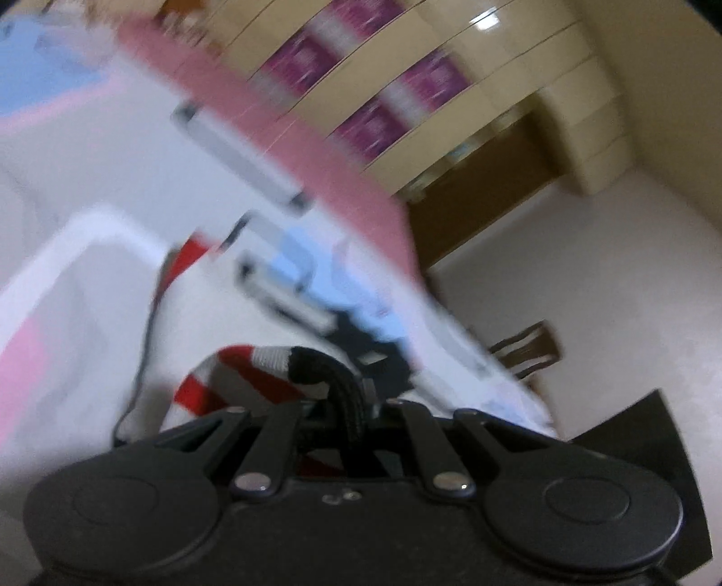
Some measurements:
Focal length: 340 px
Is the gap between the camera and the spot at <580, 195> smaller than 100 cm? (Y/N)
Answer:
N
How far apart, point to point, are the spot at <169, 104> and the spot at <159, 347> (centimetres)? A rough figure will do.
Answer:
Close to 37 cm.
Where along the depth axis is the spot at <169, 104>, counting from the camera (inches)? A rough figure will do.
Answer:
That's 14 in.
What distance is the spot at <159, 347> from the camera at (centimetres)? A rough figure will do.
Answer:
Close to 18 cm.
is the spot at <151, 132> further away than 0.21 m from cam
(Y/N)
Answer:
Y
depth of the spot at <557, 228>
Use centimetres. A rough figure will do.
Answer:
The camera is 284 cm from the spot at <557, 228>.
